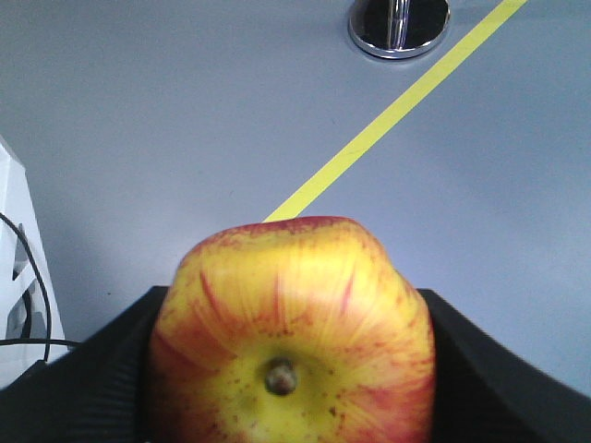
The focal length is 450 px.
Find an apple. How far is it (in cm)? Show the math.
Pixel: (290, 337)
Edges: (152, 329), (431, 329)
Apparent span = 431 - 152 = 279 px
Physical span ≈ 6.0 cm
Distance = focal length × physical span / apparent span = 450 × 6.0 / 279 = 9.7 cm
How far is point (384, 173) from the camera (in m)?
1.251
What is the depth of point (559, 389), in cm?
8.0
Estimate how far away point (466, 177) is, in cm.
121.2
